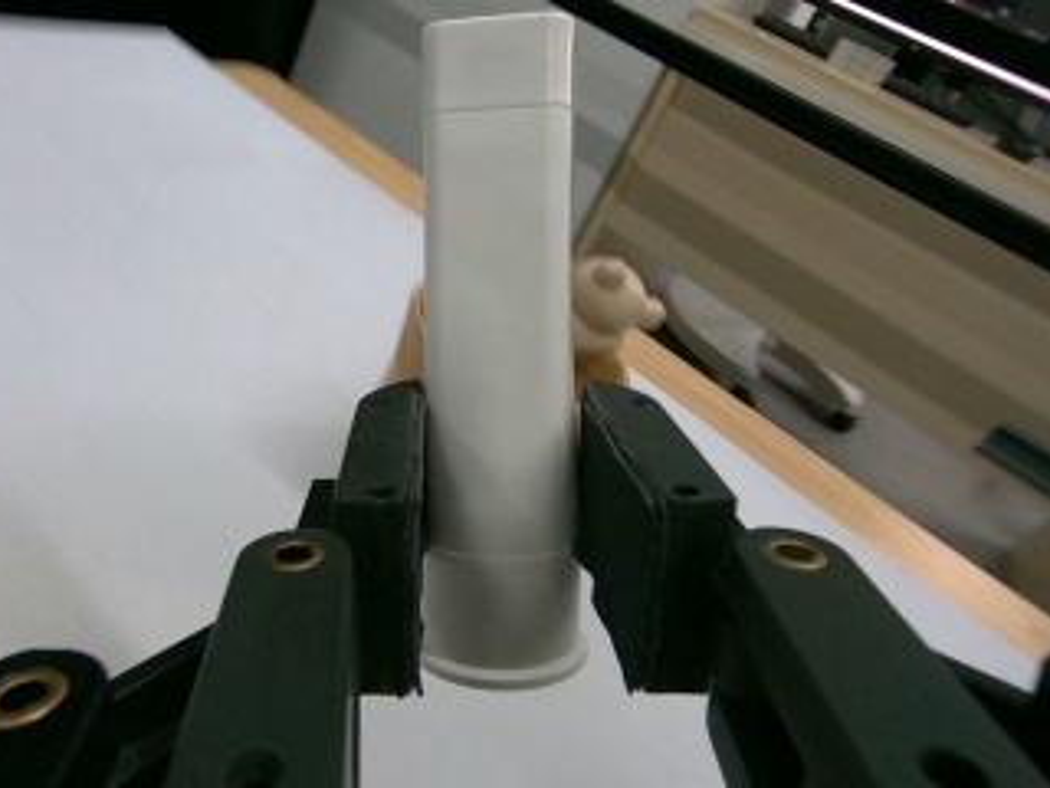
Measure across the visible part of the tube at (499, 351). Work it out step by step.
Physical span: about 1.9 cm
Endpoints: (424, 351), (572, 351)
Span in the image = 572 - 424 = 148 px
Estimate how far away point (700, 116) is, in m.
1.254
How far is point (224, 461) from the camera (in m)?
0.247
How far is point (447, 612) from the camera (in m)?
0.091
